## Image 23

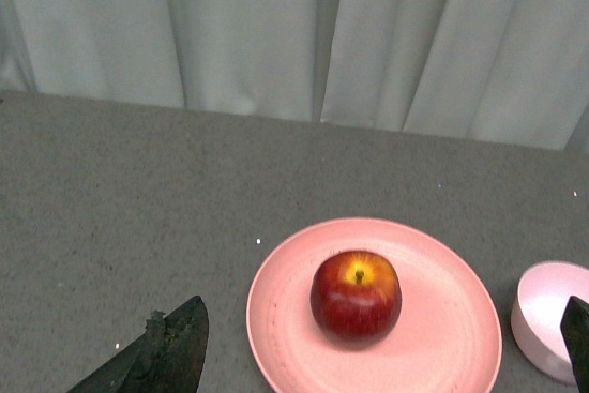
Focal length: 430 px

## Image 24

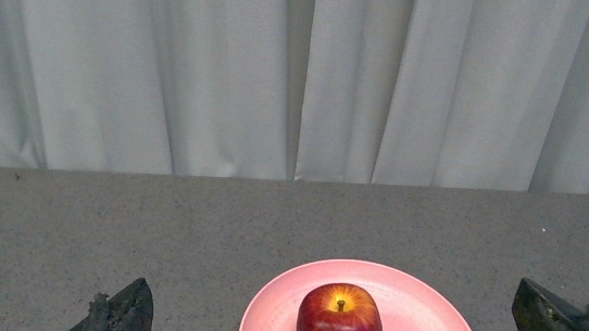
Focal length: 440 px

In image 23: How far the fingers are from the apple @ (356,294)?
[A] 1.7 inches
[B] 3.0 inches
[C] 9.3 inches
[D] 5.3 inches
C
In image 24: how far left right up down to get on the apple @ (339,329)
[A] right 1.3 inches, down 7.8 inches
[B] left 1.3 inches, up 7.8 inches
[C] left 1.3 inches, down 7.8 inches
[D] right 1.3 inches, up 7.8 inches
A
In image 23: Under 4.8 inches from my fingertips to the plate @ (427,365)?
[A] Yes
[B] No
B
